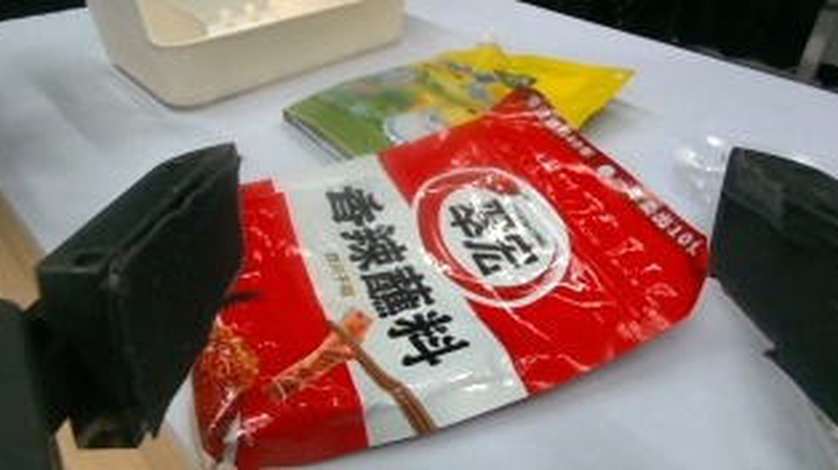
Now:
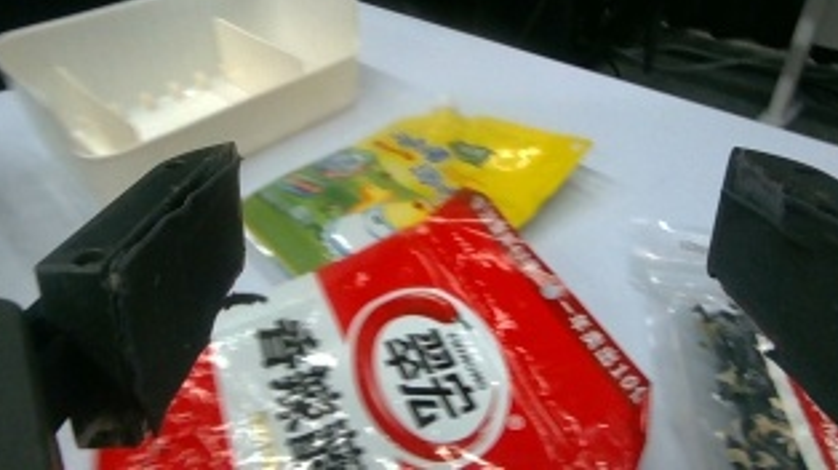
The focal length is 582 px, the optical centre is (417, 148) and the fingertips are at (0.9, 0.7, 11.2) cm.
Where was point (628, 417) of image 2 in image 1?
[684, 266]
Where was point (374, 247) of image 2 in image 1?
[433, 135]
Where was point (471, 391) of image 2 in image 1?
[532, 247]
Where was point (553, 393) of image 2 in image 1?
[612, 250]
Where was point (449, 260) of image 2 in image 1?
[507, 147]
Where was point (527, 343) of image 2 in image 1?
[585, 210]
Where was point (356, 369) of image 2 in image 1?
[421, 228]
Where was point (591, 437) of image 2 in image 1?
[649, 283]
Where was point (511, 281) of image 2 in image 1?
[568, 164]
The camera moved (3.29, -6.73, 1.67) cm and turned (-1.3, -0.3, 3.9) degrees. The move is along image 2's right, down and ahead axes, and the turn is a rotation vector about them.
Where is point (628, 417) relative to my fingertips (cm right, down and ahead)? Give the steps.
In image 1: (684, 266)
Lens distortion: small
With the camera's turn undone = (684, 266) rotated by (1.3, 0.3, -3.9) degrees = (694, 234)
Shift in y = 234 - 417 = -183 px
Pixels from centre = 234 - 148 = 86 px
Depth = (focal length × move down - pixels from centre × move ahead) / shift = (582 × (-6.73) - 86 × 1.67) / (-183) = (-3916.86 - 143.62) / (-183) = -4060.48 / (-183) = 22.2 cm
Right of the camera = (x - centre x) × depth / focal length = (628 - 417) × 22.2 / 582 = 8.0 cm
Down from the camera = (y - centre y) × depth / focal length = (417 - 148) × 22.2 / 582 = 10.3 cm
Offset = (right, down, depth) - fingertips = (8.0, 10.3, 22.2) - (0.9, 0.7, 11.2) = (7.1, 9.6, 11.0) cm
Would closing now pinch that exact spot? no
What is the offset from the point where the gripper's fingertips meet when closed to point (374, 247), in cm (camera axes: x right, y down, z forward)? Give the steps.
In image 1: (433, 135)
Lens distortion: small
With the camera's turn undone = (433, 135) rotated by (1.3, 0.3, -3.9) degrees = (435, 121)
Shift in y = 121 - 247 = -126 px
Pixels from centre = 121 - 148 = -27 px
Depth = (focal length × move down - pixels from centre × move ahead) / shift = (582 × (-6.73) - (-27) × 1.67) / (-126) = (-3916.86 - (-45.09)) / (-126) = -3871.77 / (-126) = 30.7 cm
Right of the camera = (x - centre x) × depth / focal length = (374 - 417) × 30.7 / 582 = -2.3 cm
Down from the camera = (y - centre y) × depth / focal length = (247 - 148) × 30.7 / 582 = 5.2 cm
Offset = (right, down, depth) - fingertips = (-2.3, 5.2, 30.7) - (0.9, 0.7, 11.2) = (-3.2, 4.5, 19.5) cm
Would closing now pinch that exact spot? no
